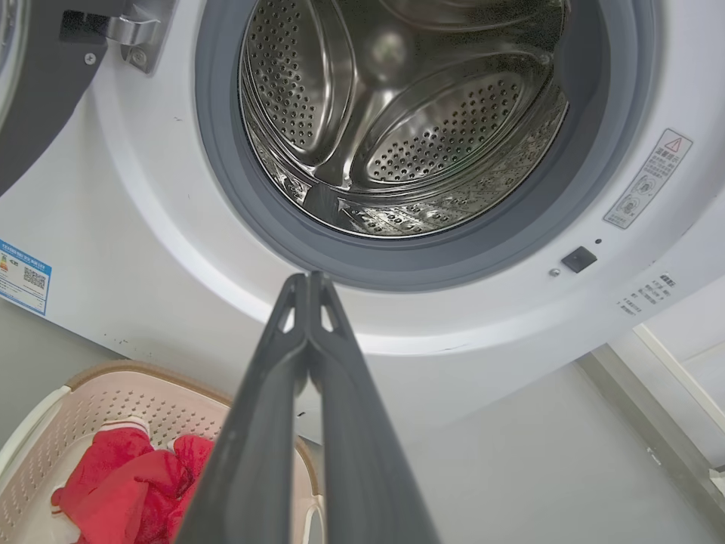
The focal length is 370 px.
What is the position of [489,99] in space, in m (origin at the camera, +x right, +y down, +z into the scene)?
(0.218, -0.299, 0.663)

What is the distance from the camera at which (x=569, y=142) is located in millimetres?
338

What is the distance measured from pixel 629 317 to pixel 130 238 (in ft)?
1.662

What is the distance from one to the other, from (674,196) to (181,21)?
1.361 feet

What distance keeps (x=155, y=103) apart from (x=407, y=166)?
0.515 m

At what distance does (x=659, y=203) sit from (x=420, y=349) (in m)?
0.258

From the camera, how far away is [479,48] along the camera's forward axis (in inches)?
23.72

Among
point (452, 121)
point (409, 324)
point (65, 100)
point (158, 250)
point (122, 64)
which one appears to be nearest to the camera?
point (65, 100)

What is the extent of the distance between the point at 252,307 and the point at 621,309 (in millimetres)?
375

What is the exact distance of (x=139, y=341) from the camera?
464 mm

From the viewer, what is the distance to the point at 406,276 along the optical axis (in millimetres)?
397

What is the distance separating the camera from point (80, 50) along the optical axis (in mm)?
208

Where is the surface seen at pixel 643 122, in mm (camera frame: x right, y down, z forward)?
(210, -113, 295)

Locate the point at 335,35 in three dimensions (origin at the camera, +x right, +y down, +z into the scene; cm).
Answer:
(-4.2, -37.9, 57.9)

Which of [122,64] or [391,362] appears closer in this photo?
[122,64]

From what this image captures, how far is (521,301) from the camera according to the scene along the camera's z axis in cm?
41.0

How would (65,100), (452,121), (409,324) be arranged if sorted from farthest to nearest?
(452,121) → (409,324) → (65,100)

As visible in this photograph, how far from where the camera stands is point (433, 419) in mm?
529

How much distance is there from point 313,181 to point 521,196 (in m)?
0.445

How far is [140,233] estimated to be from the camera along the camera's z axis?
0.351 meters

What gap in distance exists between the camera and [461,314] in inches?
16.84

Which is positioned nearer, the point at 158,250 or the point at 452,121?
the point at 158,250
